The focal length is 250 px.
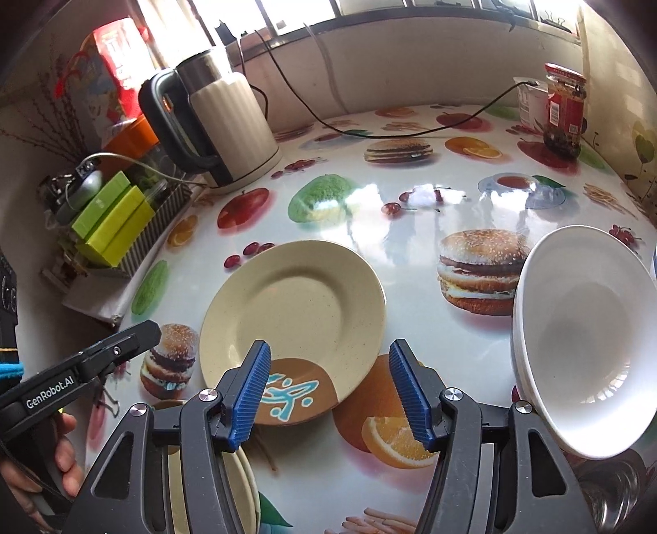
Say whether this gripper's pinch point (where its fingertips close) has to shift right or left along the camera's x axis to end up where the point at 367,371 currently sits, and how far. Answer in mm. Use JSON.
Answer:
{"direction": "right", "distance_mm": 21}

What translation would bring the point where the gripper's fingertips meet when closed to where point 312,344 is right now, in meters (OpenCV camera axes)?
(-0.011, 0.007, 0.037)

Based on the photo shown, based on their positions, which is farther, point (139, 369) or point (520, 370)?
point (139, 369)

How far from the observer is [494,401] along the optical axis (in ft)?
0.370

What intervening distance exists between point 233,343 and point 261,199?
208mm

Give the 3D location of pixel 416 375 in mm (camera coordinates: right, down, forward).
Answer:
(33, 36, 86)

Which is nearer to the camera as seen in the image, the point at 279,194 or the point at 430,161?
the point at 430,161

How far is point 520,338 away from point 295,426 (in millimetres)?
137

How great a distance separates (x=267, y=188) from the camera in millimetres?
334

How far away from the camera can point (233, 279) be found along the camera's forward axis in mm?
214

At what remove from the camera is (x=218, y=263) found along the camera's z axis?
0.266 metres

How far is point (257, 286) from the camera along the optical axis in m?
0.209

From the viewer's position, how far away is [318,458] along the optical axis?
12.6 cm

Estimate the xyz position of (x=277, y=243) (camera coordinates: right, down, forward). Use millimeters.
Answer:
(-52, -37, 254)

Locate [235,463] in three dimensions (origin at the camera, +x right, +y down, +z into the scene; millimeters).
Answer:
(-61, 120, 124)

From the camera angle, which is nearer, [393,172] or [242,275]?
[242,275]

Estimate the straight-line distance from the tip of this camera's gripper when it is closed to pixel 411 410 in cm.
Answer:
5.9

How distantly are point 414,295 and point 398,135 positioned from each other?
0.933 ft

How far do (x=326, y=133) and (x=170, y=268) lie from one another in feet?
1.147

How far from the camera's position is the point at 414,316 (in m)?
0.163

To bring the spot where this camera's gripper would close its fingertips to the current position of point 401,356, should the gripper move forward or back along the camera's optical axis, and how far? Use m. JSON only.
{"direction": "back", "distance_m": 0.028}

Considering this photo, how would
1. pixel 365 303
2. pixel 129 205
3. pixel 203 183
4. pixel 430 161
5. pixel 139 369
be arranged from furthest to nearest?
1. pixel 203 183
2. pixel 129 205
3. pixel 430 161
4. pixel 139 369
5. pixel 365 303

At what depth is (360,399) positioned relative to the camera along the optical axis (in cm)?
14.3

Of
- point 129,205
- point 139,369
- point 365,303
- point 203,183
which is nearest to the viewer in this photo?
point 365,303

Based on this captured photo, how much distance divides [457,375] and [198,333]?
8.64 inches

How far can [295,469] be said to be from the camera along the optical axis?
125 millimetres

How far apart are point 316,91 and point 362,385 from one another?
1.760 feet
